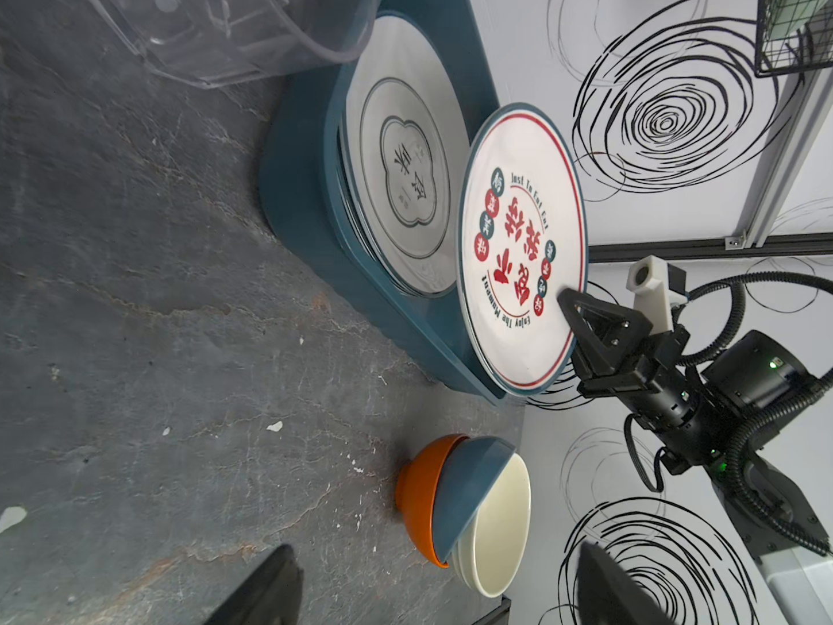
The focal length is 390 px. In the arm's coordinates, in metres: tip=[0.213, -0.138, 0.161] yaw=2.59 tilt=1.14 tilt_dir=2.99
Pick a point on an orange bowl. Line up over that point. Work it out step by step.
Orange bowl: pixel (419, 477)
Where the gripper would land: (103, 451)
Error right in the picture ≈ 0.209 m
Error up in the picture ≈ -0.088 m
Picture right, in the arm's axes = (cos(yaw), sin(yaw)) = (cos(2.59), sin(2.59)) = (-0.852, 0.524)
Picture up, in the arm's axes = (-sin(yaw), cos(yaw)) = (-0.524, -0.852)
Move = error right · picture right + error up · picture up = 0.209 · (-0.852, 0.524) + (-0.088) · (-0.524, -0.852) = (-0.132, 0.184) m
Goal = tip + move = (0.213, -0.138) + (-0.132, 0.184) = (0.081, 0.046) m
Length of the move = √((-0.132)² + 0.184²) = 0.226 m
Lined up before the move (within 0.02 m)? 0.226 ≥ 0.02, so no
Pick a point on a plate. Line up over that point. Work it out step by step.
Plate: pixel (522, 250)
Where the gripper would land: (103, 451)
Error right in the picture ≈ 0.237 m
Error up in the picture ≈ 0.097 m
Picture right, in the arm's axes = (cos(yaw), sin(yaw)) = (cos(2.59), sin(2.59)) = (-0.852, 0.524)
Picture up, in the arm's axes = (-sin(yaw), cos(yaw)) = (-0.524, -0.852)
Move = error right · picture right + error up · picture up = 0.237 · (-0.852, 0.524) + 0.097 · (-0.524, -0.852) = (-0.253, 0.042) m
Goal = tip + move = (0.213, -0.138) + (-0.253, 0.042) = (-0.040, -0.096) m
Length of the move = √((-0.253)² + 0.042²) = 0.256 m
Lined up before the move (within 0.02 m)? 0.256 ≥ 0.02, so no
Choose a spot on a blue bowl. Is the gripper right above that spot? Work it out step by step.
Blue bowl: pixel (476, 462)
Where the gripper would land: (103, 451)
Error right in the picture ≈ 0.219 m
Error up in the picture ≈ -0.070 m
Picture right, in the arm's axes = (cos(yaw), sin(yaw)) = (cos(2.59), sin(2.59)) = (-0.852, 0.524)
Picture up, in the arm's axes = (-sin(yaw), cos(yaw)) = (-0.524, -0.852)
Move = error right · picture right + error up · picture up = 0.219 · (-0.852, 0.524) + (-0.070) · (-0.524, -0.852) = (-0.150, 0.174) m
Goal = tip + move = (0.213, -0.138) + (-0.150, 0.174) = (0.063, 0.036) m
Length of the move = √((-0.150)² + 0.174²) = 0.230 m
Lined up (within 0.02 m)? 0.230 ≥ 0.02, so no
